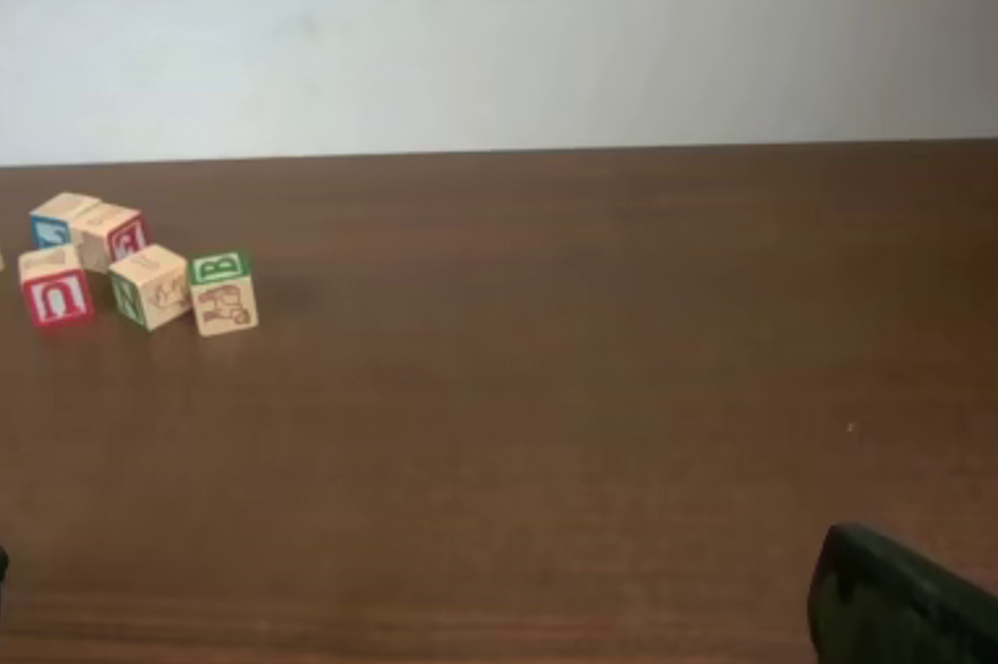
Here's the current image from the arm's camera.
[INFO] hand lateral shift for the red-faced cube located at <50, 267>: left: 0.18 m
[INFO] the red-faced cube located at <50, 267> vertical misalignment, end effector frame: down: 0.12 m
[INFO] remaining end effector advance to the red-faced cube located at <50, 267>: 0.32 m
